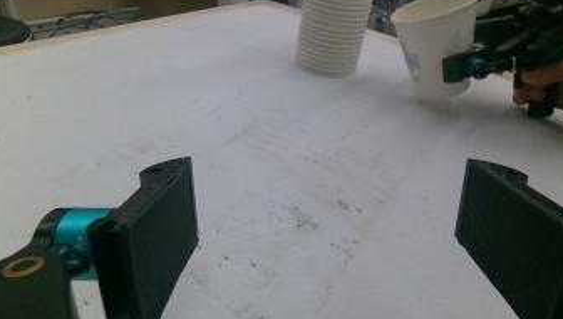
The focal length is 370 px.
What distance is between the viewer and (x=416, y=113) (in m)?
0.355

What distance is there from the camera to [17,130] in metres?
0.255

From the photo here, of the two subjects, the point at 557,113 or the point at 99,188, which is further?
the point at 557,113

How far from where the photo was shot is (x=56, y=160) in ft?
0.765

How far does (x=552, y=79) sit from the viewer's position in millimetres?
326

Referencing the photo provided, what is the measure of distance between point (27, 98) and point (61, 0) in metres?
2.554

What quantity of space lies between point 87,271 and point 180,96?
267 millimetres

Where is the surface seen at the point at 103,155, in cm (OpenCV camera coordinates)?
(-11.7, -0.2, 24.3)

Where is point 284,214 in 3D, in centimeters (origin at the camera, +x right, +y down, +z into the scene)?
(0.2, 3.3, 21.6)

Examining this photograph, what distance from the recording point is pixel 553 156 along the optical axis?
31.8 centimetres

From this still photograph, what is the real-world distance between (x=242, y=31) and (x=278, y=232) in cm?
36.7

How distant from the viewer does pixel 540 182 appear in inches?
11.03

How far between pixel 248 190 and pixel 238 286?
71 mm

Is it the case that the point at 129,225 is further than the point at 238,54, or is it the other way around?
the point at 238,54

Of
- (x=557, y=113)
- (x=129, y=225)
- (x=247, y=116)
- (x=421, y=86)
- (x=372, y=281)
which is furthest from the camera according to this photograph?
(x=557, y=113)

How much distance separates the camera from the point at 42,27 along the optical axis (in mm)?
2195

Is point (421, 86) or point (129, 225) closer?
point (129, 225)

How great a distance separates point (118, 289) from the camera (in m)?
0.068

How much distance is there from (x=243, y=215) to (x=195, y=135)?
0.092m

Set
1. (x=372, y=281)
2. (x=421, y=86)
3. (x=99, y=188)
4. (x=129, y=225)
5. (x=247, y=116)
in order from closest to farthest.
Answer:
(x=129, y=225)
(x=372, y=281)
(x=99, y=188)
(x=247, y=116)
(x=421, y=86)

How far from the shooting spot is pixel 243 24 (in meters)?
0.527

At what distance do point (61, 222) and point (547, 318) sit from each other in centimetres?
10.0

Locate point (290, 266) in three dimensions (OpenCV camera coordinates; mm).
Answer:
(5, 55, 184)
